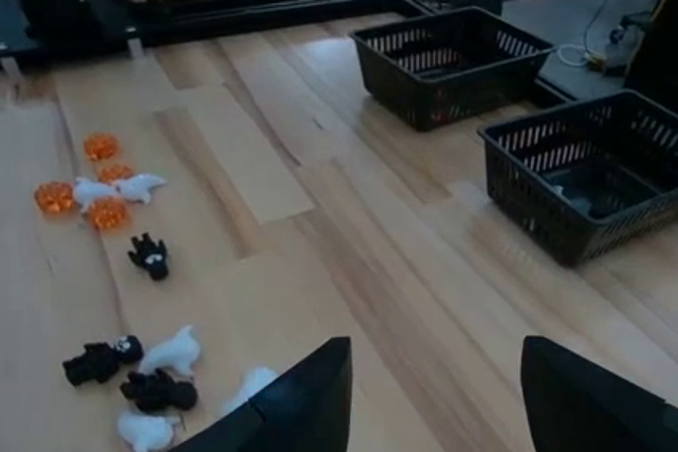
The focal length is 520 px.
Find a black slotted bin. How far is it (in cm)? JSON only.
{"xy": [451, 58], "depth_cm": 53.5}
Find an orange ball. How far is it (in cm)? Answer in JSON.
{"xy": [99, 144], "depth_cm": 38.6}
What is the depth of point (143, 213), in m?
0.347
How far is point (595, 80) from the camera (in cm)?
234.2
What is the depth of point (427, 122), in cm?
43.5
